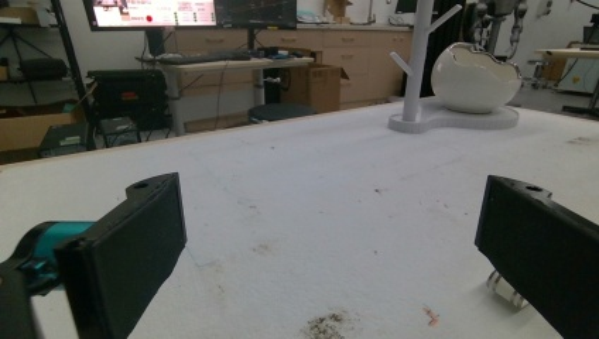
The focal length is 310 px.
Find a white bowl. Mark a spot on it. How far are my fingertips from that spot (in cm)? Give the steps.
Where the fingertips would meet: at (325, 189), depth ≈ 11.4 cm
White bowl: at (475, 81), depth ≈ 46.8 cm
Forward = object depth − fingertip depth = 46.8 − 11.4 = 35.4 cm
Right of the fingertips ≈ 26.1 cm
Down from the fingertips ≈ -14.4 cm
Straight-line distance = √(forward² + right² + down²) = √(35.4² + 26.1² + (-14.4)²) = 46.3 cm
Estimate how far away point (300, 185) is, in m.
0.29
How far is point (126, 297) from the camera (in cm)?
6.2
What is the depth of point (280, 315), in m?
0.16
